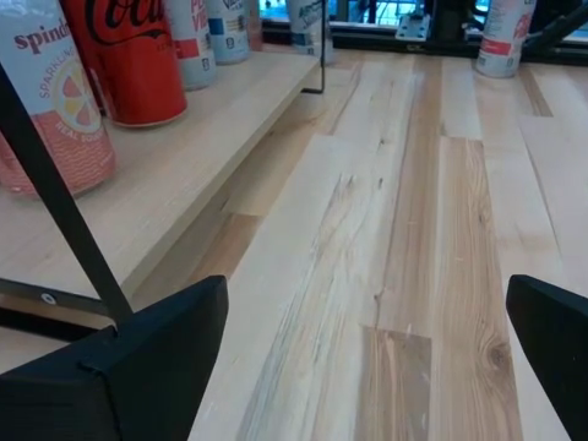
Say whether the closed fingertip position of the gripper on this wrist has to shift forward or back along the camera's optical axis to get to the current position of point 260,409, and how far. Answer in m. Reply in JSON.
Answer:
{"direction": "forward", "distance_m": 0.087}

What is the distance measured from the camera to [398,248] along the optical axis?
0.280 meters

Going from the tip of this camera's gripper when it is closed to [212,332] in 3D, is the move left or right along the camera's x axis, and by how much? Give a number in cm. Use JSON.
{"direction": "left", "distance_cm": 4.0}

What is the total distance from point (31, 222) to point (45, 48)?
98mm

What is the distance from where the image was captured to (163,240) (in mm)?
235

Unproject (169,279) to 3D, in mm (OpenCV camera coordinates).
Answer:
(-81, 39, 268)

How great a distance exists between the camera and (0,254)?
225mm

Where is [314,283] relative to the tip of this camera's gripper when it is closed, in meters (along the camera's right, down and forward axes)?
(-0.007, 0.021, 0.150)

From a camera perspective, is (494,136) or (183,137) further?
(494,136)

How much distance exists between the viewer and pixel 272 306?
24.5 centimetres

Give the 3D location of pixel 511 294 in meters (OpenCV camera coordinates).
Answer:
(0.059, 0.020, 0.102)

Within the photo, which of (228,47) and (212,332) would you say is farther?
(228,47)

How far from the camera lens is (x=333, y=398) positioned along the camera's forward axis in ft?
0.643

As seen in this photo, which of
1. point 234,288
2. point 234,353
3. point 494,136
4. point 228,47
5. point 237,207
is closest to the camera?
point 234,353

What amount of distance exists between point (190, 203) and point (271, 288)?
0.243ft

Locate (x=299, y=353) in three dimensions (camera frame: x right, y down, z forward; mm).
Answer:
(3, 73, 218)

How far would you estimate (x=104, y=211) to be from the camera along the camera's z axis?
252 mm

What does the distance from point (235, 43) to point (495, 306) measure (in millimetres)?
383

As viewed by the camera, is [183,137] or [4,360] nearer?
[4,360]

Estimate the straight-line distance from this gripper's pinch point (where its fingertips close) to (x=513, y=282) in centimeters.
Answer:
3.9

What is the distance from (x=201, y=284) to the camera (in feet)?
0.330

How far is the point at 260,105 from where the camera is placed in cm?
37.6

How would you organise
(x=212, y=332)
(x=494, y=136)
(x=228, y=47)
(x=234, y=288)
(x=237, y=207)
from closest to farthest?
(x=212, y=332) → (x=234, y=288) → (x=237, y=207) → (x=494, y=136) → (x=228, y=47)

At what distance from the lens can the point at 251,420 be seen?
0.625ft

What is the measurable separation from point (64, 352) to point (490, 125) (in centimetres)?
46.5

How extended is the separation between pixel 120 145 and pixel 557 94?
529 millimetres

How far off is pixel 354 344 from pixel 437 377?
0.047m
